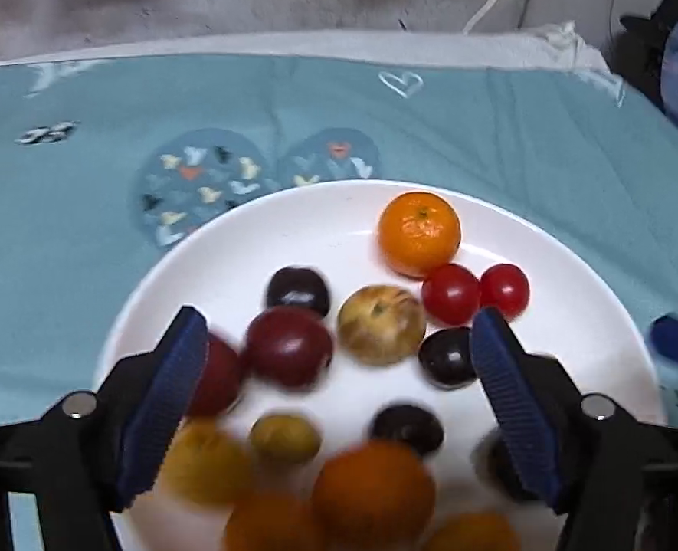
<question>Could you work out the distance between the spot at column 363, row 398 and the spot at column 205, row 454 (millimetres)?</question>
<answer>approximately 83mm</answer>
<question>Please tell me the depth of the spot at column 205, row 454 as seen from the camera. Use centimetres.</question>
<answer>approximately 15.6cm</answer>
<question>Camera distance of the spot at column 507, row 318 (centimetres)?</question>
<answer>approximately 23.8cm</answer>
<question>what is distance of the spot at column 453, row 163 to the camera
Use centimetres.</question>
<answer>approximately 33.1cm</answer>
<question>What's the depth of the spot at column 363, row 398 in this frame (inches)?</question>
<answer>approximately 8.5in</answer>
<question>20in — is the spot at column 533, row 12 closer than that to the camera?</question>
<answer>no</answer>
